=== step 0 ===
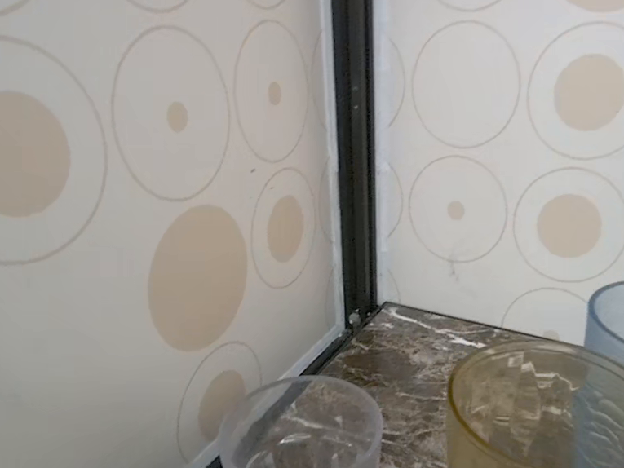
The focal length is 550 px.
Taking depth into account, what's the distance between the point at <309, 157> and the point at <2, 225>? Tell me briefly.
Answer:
About 28.9 cm, straight-line.
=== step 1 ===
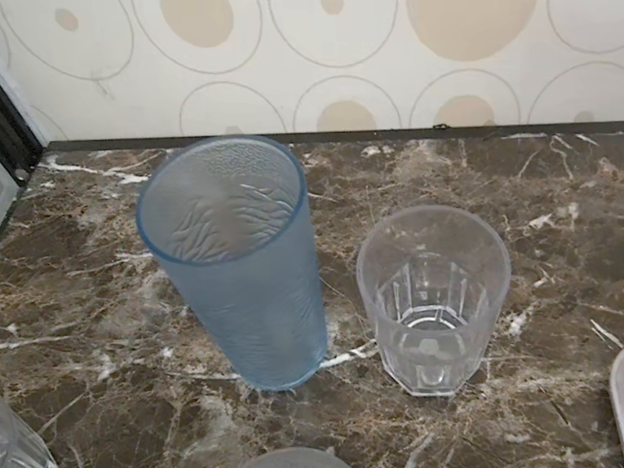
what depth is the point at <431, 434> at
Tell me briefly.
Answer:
32.4 cm.
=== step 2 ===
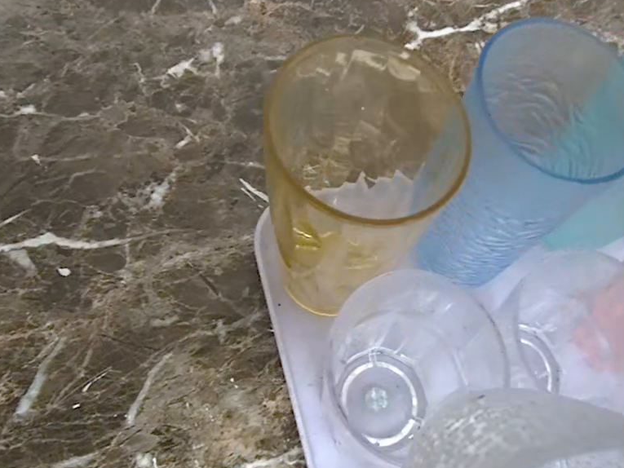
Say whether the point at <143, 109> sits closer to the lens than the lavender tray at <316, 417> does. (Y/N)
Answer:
N
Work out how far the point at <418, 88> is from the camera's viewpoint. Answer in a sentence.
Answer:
That's 23.7 cm.
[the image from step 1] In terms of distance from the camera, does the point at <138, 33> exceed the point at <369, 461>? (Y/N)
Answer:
Y
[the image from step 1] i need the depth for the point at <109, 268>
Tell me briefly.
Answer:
Somewhere near 45.5 cm.
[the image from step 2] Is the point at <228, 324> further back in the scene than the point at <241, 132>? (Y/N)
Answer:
N
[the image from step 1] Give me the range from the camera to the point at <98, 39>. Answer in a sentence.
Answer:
That's 51.8 cm.
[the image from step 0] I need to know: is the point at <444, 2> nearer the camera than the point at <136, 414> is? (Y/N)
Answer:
N
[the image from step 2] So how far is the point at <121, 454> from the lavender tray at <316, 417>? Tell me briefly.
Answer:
Estimated: 10.4 cm.
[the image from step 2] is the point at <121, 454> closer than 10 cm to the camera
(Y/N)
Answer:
N
